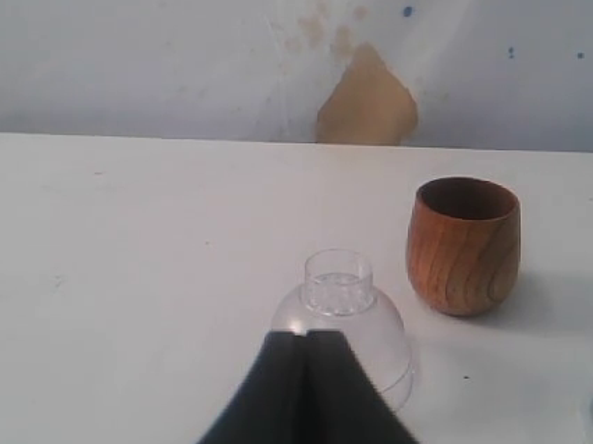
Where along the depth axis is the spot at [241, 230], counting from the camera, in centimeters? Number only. 58.2
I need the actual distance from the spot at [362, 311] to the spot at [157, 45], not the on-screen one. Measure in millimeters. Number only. 482
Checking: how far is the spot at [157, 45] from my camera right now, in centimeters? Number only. 75.0
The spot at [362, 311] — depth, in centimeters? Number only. 38.0
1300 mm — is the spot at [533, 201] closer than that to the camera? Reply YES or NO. YES
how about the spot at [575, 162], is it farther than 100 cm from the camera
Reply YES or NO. NO
